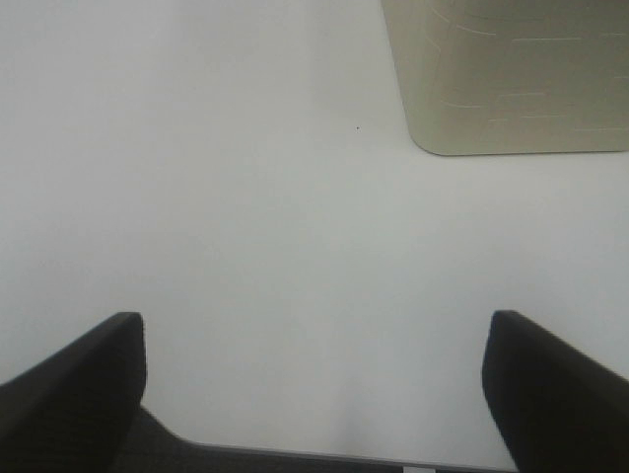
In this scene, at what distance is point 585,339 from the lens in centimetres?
34.1

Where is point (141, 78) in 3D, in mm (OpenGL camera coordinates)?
(-165, 150, -468)

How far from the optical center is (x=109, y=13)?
517 millimetres

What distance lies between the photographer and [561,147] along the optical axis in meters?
0.42

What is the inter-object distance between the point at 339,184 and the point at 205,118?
140 millimetres

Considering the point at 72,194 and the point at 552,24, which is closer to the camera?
the point at 552,24

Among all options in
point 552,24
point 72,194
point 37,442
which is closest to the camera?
point 37,442

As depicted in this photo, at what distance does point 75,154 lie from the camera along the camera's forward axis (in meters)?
0.42

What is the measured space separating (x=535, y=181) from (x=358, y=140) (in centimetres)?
15.1

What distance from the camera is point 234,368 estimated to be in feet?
1.08

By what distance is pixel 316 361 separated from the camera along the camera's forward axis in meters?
0.33

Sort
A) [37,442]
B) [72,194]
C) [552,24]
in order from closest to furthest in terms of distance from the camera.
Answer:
[37,442] < [552,24] < [72,194]

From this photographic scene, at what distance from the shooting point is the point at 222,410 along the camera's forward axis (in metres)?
0.32

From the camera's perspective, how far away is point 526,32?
311 millimetres

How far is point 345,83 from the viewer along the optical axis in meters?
0.47

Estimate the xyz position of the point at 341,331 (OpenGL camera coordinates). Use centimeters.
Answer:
(1.9, -6.5, -34.3)

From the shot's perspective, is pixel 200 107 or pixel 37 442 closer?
pixel 37 442

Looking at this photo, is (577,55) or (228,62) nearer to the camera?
(577,55)

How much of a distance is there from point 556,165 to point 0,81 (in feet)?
1.67

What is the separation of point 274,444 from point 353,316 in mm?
97

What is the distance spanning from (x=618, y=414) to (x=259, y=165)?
36.3 centimetres

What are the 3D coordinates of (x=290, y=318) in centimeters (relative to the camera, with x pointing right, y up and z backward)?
(-1.7, -5.7, -34.7)

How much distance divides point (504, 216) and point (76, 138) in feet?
1.20
